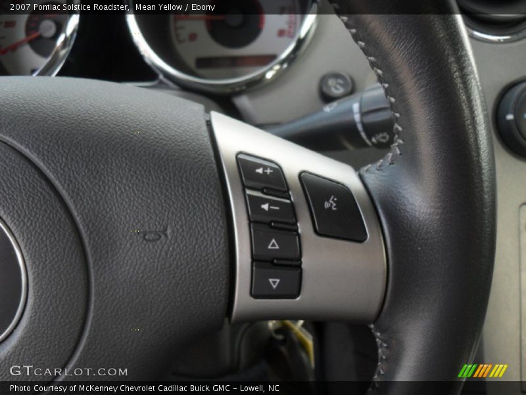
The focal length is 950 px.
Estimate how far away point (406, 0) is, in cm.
32.1
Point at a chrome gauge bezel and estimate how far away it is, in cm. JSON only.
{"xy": [61, 48], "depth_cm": 57.5}
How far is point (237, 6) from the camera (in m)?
0.623
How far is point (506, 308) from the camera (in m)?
0.451
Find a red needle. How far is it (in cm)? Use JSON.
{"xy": [199, 17], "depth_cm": 62.6}
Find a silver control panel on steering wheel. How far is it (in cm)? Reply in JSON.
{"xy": [298, 231], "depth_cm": 33.7}
